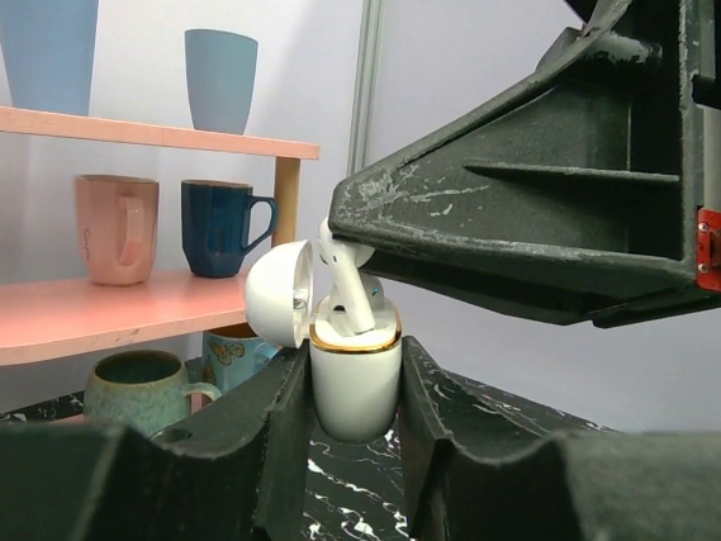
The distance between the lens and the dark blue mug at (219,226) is 57cm.
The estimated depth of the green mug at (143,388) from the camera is 48cm.
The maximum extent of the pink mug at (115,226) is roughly 11cm.
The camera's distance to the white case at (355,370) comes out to 11cm.
